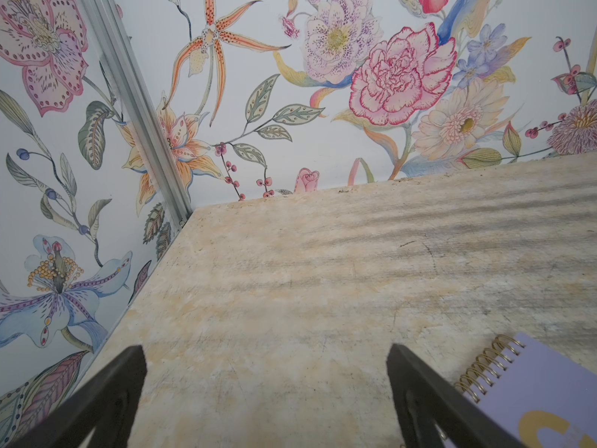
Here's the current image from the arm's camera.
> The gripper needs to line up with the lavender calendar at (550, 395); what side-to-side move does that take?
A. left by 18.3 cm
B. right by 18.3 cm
B. right by 18.3 cm
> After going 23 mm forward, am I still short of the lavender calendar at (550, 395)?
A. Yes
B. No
A. Yes
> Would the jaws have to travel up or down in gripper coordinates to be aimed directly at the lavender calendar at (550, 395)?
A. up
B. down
B. down
